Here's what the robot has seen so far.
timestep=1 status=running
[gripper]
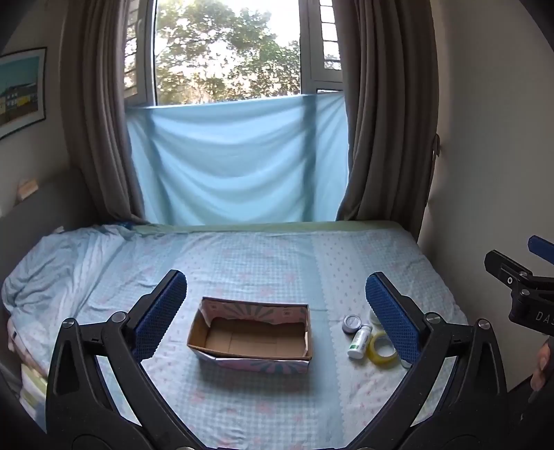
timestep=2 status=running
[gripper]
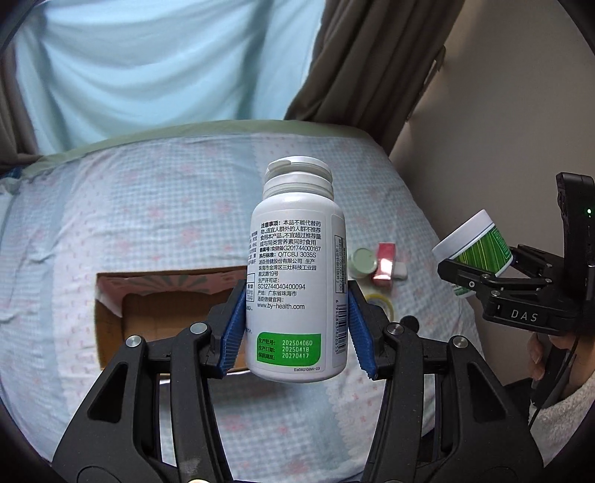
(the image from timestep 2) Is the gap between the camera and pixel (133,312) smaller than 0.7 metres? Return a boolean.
True
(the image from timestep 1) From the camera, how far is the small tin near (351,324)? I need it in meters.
0.540 metres.
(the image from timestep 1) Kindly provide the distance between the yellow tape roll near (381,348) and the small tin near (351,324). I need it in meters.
0.127 metres.
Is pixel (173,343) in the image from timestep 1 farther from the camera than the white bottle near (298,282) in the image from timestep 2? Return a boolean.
True
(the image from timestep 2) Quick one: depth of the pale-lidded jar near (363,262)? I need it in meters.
0.504 metres.
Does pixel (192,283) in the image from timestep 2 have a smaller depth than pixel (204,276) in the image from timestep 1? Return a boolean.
True
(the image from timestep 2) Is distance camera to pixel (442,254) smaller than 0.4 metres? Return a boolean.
True
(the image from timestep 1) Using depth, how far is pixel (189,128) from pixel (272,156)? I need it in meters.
0.491 metres.
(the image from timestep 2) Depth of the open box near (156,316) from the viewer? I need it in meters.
0.364 metres.
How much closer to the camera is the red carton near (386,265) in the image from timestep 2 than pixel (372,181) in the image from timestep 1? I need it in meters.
0.429 metres.
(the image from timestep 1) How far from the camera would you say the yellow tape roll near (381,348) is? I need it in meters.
0.477 metres.
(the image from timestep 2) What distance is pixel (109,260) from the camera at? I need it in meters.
0.383 metres.
